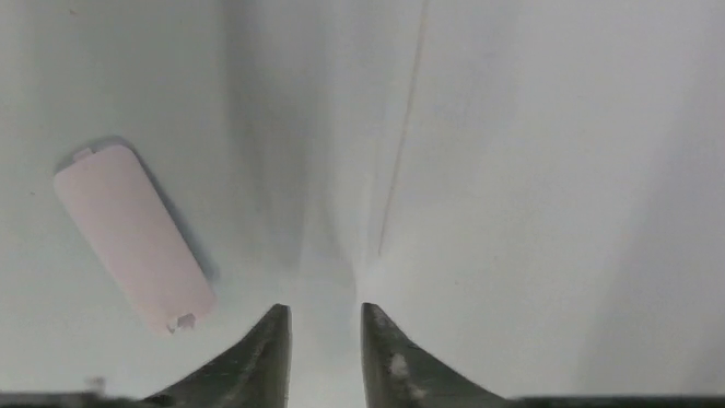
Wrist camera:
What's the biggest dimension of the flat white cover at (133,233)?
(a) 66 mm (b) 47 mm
(a)
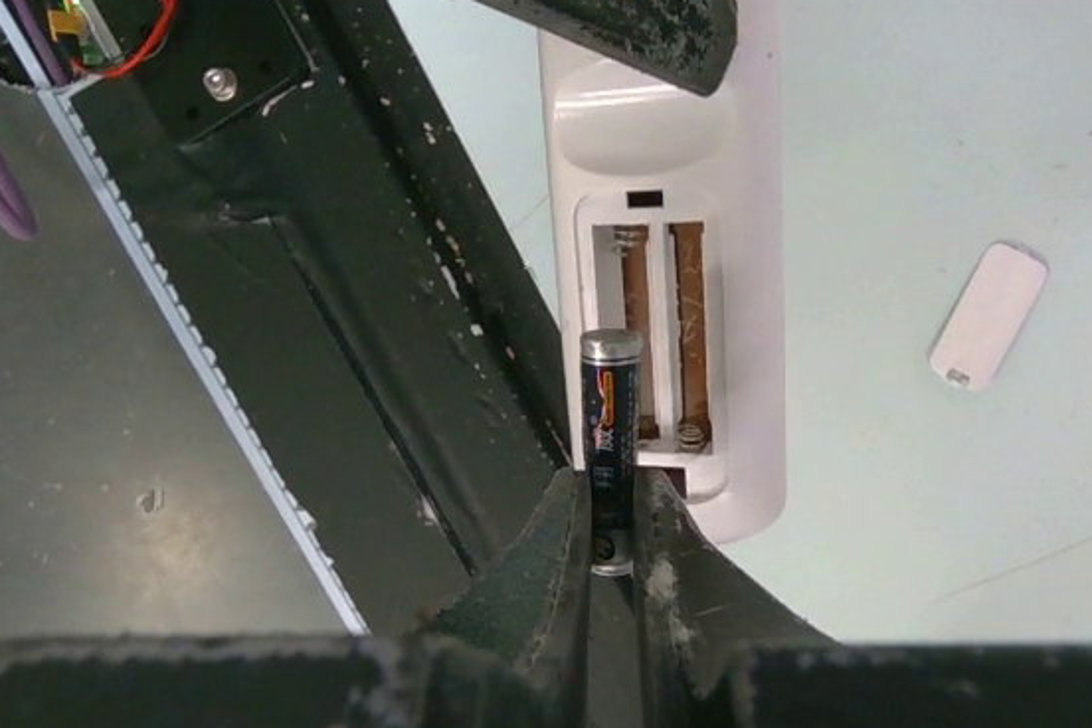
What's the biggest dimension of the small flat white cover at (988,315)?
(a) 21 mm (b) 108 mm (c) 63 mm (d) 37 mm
(c)
